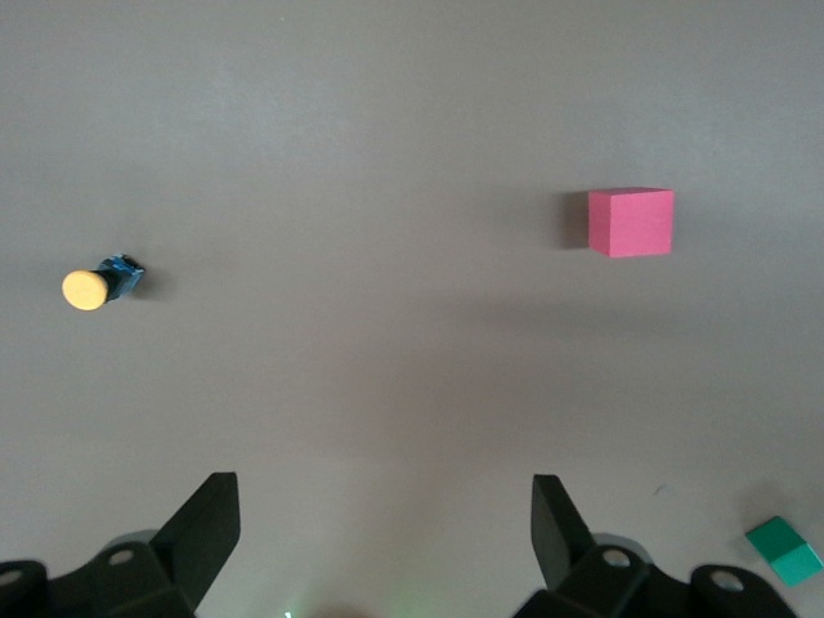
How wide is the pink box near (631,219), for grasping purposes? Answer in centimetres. 7.7 centimeters
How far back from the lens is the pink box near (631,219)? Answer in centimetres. 46.8 centimeters
